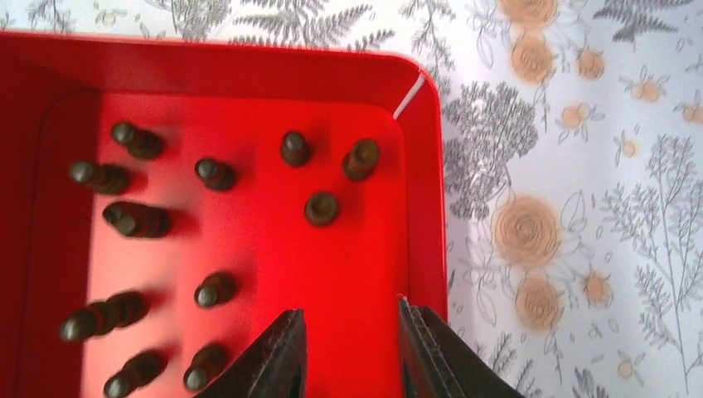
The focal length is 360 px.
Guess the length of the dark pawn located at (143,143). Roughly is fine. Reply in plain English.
1 inch or so.
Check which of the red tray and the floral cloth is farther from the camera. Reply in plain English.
It's the floral cloth.
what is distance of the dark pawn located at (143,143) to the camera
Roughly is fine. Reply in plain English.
Roughly 7 inches from the viewpoint.
